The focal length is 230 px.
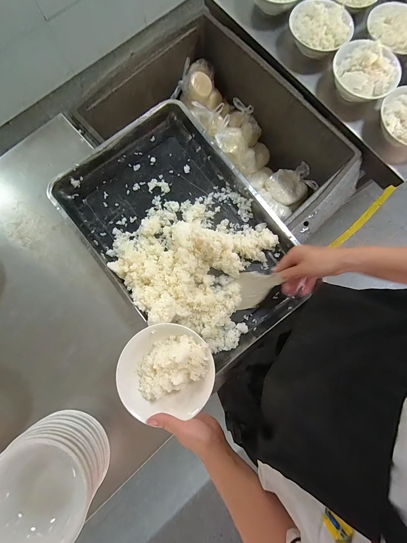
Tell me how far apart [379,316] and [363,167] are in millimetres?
623

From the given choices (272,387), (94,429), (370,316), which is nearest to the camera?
(370,316)

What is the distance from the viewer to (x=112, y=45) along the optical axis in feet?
4.979

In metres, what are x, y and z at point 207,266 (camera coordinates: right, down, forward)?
(0.009, -0.011, 0.555)

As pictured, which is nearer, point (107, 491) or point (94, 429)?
point (94, 429)

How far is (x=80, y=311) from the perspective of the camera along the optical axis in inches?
22.25

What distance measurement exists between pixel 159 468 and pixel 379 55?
5.927ft

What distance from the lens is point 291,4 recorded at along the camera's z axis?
63.7cm

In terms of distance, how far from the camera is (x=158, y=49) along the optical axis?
0.687 meters

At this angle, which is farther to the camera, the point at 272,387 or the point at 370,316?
the point at 272,387

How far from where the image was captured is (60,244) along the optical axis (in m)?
0.584

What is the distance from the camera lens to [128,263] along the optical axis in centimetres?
53.1

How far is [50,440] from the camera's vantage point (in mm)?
392

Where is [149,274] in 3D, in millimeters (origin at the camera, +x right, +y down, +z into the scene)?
(-121, 7, 528)

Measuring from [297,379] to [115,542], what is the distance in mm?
1625

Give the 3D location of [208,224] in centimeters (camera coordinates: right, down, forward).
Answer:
(1.4, -12.0, 59.4)

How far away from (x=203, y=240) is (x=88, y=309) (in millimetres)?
328

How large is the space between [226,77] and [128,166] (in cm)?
51.2

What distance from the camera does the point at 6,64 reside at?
1342 millimetres

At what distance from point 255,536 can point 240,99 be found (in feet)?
3.570

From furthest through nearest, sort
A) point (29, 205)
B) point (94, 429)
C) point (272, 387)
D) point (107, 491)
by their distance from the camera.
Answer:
1. point (29, 205)
2. point (107, 491)
3. point (94, 429)
4. point (272, 387)

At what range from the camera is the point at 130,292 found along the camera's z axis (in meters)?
0.539

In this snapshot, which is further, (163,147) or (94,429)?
(163,147)
